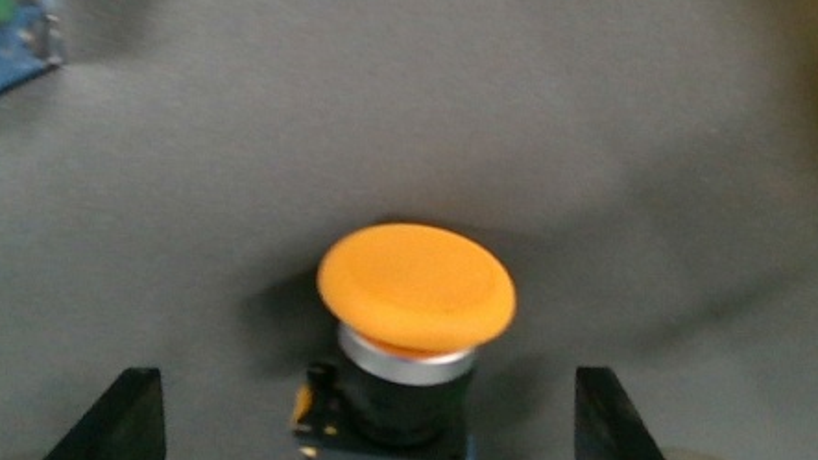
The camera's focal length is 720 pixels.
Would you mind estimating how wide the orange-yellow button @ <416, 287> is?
The true width of the orange-yellow button @ <416, 287> is 38 millimetres.
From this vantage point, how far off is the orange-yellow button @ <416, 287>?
The estimated depth of the orange-yellow button @ <416, 287> from the camera is 140 millimetres.
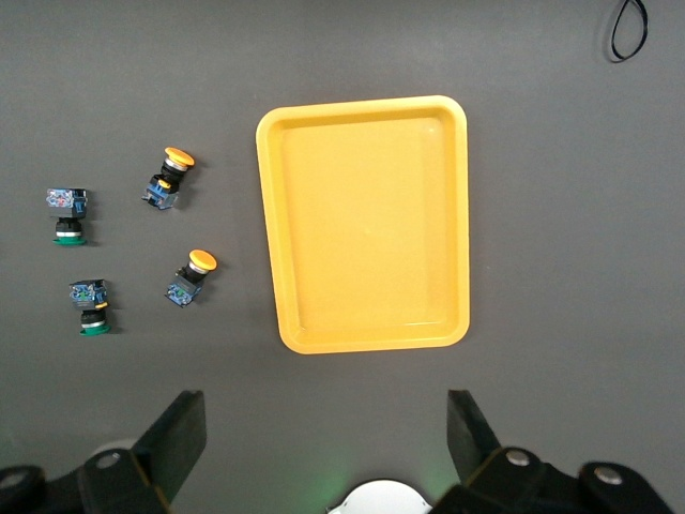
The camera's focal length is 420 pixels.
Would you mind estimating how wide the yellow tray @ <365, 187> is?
The true width of the yellow tray @ <365, 187> is 263 millimetres.
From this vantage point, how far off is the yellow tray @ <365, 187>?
The estimated depth of the yellow tray @ <365, 187> from the camera is 559 millimetres.
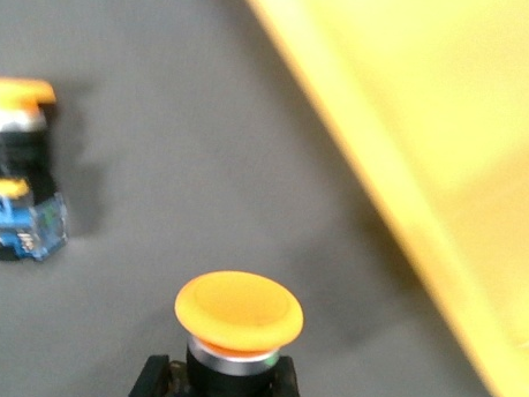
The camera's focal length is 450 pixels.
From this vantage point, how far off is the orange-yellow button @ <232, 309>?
The estimated depth of the orange-yellow button @ <232, 309> from the camera is 141 millimetres.
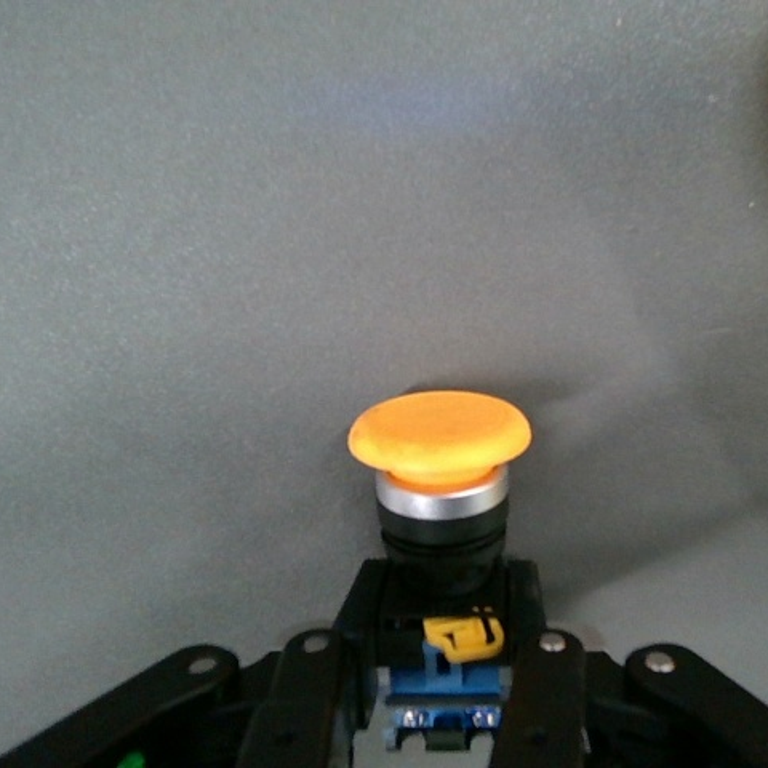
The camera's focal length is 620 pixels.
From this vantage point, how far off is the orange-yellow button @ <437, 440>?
The estimated depth of the orange-yellow button @ <437, 440> from the camera is 125 millimetres.
